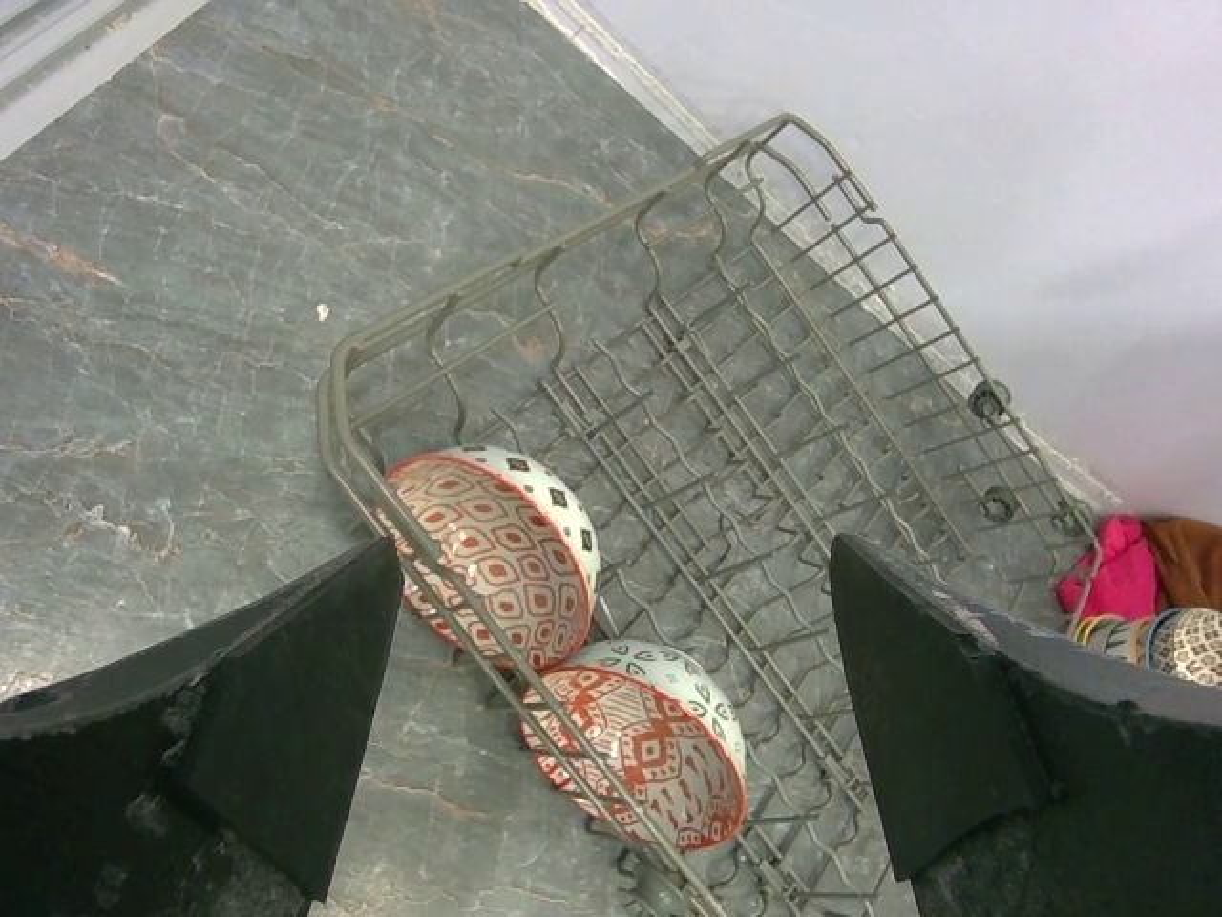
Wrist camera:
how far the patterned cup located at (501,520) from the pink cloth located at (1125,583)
707 millimetres
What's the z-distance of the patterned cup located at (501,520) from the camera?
352 millimetres
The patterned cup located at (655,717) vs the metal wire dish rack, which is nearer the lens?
the patterned cup
